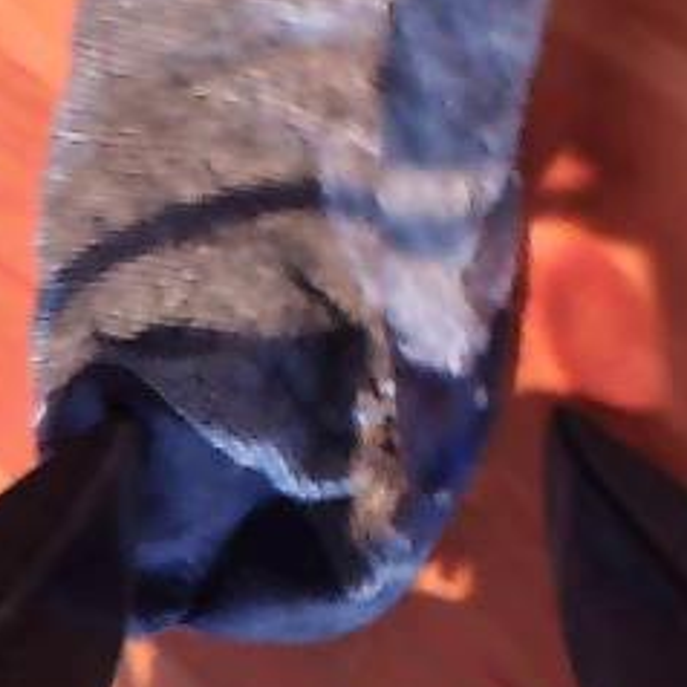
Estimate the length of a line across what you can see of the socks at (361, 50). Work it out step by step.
Actual size ≈ 4.7 cm
Edges: (82, 4), (529, 78)
Apparent size = sqrt((529 - 82)^2 + (78 - 4)^2) = 453 px
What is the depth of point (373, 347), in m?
0.116
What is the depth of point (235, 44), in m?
0.123
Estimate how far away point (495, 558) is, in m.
0.140
